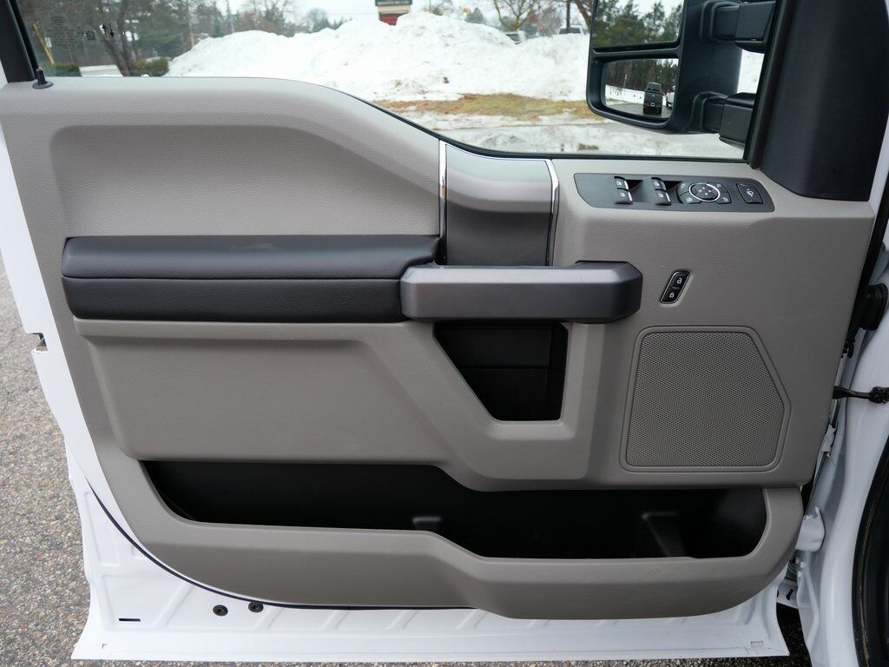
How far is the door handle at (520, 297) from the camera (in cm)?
67.2
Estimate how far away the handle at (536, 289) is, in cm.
67.2
